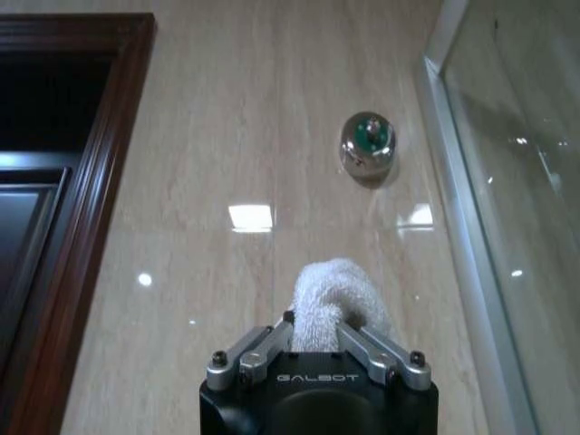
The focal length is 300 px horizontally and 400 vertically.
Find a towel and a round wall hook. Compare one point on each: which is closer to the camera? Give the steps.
Towel: at (333, 294), depth: about 17.9 cm
Round wall hook: at (368, 144), depth: about 46.5 cm
Compare the depths: 17.9 < 46.5
Closer to the camera: towel
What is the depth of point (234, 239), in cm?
44.0
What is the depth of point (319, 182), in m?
0.47
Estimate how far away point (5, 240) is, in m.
0.56
